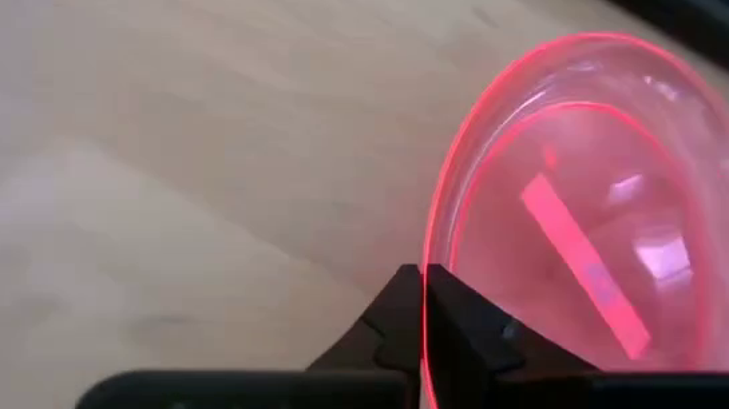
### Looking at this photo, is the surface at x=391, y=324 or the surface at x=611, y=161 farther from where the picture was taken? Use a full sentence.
Comparing how far the surface at x=391, y=324 and the surface at x=611, y=161 are from the camera, the farther is the surface at x=611, y=161.

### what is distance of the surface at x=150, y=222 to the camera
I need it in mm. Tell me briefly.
The depth at the surface at x=150, y=222 is 143 mm.

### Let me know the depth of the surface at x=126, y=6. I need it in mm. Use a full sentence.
Judging by eye, the surface at x=126, y=6 is 154 mm from the camera.

